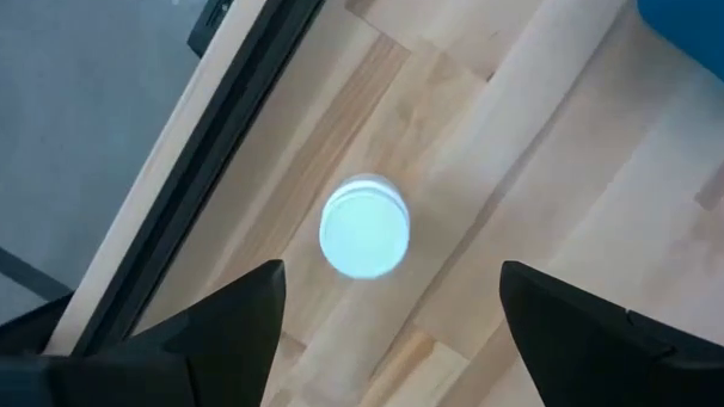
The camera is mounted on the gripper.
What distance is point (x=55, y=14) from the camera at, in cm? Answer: 106.9 cm
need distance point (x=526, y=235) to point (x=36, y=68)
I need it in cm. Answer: 140.1 cm
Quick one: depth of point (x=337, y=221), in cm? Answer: 15.5 cm
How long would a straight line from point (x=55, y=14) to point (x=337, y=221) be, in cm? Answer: 135.3 cm
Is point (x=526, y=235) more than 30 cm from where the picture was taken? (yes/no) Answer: no
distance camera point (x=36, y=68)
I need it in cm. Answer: 109.2 cm
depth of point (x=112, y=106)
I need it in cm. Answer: 109.4 cm
